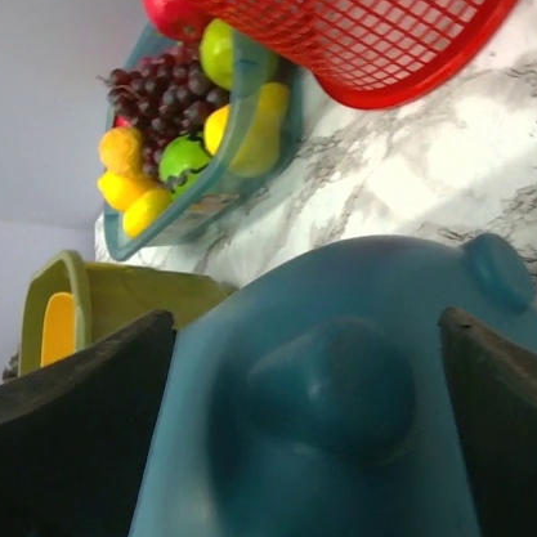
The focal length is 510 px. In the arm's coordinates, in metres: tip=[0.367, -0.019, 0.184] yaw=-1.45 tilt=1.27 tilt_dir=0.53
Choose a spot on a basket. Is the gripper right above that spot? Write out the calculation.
Basket: pixel (383, 17)
Where the gripper would land: (378, 321)
Gap right in the picture ≈ -0.064 m
Gap up in the picture ≈ 0.184 m
Picture right, in the arm's axes = (cos(yaw), sin(yaw)) = (cos(-1.45), sin(-1.45)) = (0.121, -0.993)
Picture up, in the arm's axes = (-sin(yaw), cos(yaw)) = (0.993, 0.121)
Move = gap right · picture right + gap up · picture up = -0.064 · (0.121, -0.993) + 0.184 · (0.993, 0.121) = (0.175, 0.086) m
New position = tip + move = (0.367, -0.019) + (0.175, 0.086) = (0.542, 0.067) m
Length of the move = √(0.175² + 0.086²) = 0.195 m
Lined up (within 0.02 m)? 0.195 ≥ 0.02, so no
